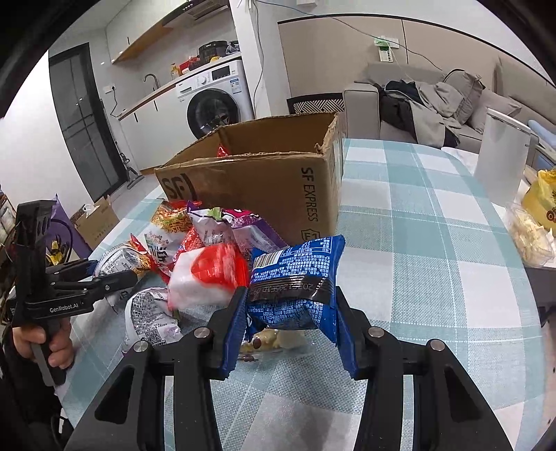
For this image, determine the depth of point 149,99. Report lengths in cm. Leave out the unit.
172.6
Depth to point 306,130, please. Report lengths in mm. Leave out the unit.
298
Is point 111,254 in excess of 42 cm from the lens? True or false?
False.
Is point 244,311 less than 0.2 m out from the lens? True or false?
True.
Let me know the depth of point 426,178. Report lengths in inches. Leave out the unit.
12.6
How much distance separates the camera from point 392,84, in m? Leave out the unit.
1.315
